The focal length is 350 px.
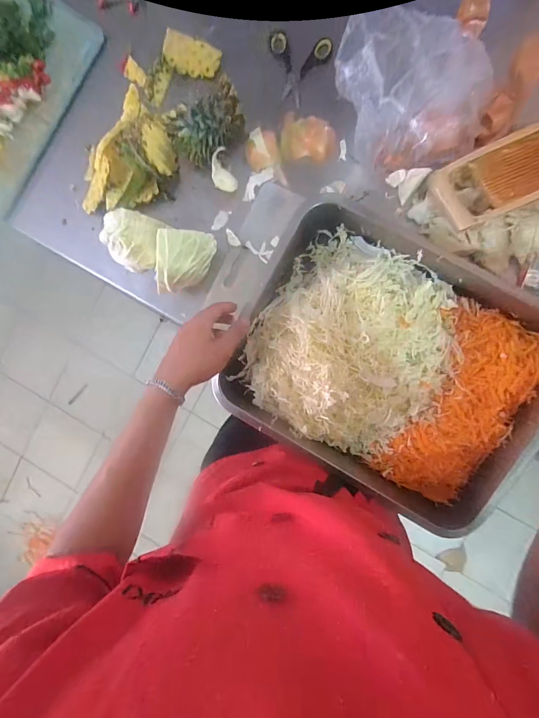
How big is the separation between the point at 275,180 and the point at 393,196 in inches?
7.29

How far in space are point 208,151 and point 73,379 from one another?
1.728m

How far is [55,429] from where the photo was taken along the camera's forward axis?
85.03 inches

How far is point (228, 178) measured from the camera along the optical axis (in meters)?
0.553

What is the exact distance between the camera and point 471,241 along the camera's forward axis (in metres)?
0.503

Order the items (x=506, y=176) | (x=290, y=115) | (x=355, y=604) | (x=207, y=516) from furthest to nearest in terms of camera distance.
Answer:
(x=290, y=115) > (x=506, y=176) > (x=207, y=516) > (x=355, y=604)

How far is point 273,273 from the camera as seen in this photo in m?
0.499

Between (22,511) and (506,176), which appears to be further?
(22,511)

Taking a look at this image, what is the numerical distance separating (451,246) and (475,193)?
78mm

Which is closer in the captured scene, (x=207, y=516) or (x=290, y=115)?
(x=207, y=516)

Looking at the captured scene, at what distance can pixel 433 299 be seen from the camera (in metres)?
0.507

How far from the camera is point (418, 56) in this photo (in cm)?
43.2

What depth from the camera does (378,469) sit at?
0.544 m

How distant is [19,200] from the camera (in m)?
0.654

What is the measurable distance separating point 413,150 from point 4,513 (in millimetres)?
2536

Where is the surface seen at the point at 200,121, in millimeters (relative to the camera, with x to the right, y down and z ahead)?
(-99, -342, 504)

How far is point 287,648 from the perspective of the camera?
0.196 metres

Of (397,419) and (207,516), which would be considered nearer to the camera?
(207,516)

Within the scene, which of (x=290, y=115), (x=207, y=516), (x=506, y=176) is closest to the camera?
(x=207, y=516)

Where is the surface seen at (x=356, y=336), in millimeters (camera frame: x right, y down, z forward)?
(122, -31, 494)

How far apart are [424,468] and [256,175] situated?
0.519 meters

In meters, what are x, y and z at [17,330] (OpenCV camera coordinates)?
(-1.206, -0.136, 1.674)

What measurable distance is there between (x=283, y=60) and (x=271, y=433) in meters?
0.572
